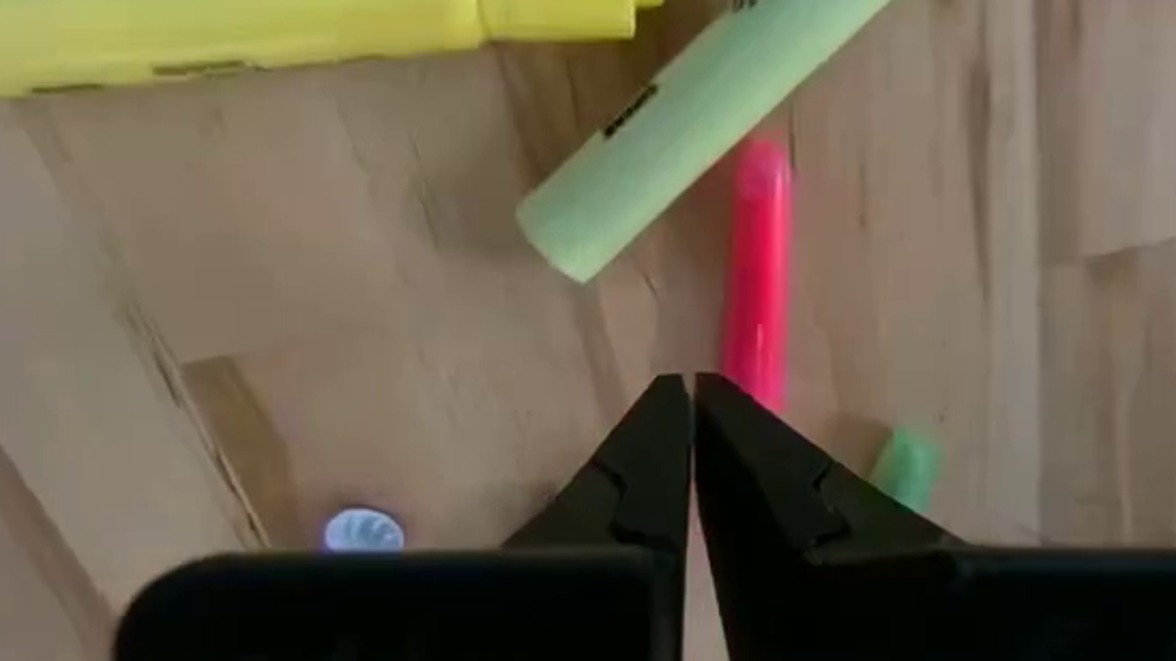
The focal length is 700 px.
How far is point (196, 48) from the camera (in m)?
0.10
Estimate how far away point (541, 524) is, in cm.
6.1
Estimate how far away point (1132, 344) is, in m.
0.15
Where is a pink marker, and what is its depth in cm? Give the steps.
Location: (756, 273)
Edge pixels: (728, 273), (788, 276)
Apparent size = √((788 - 728)² + (276 - 273)²) = 60 px
Real size ≈ 1.2 cm
Depth = focal length · real size / apparent size = 700 · 1.2 / 60 = 14.0 cm
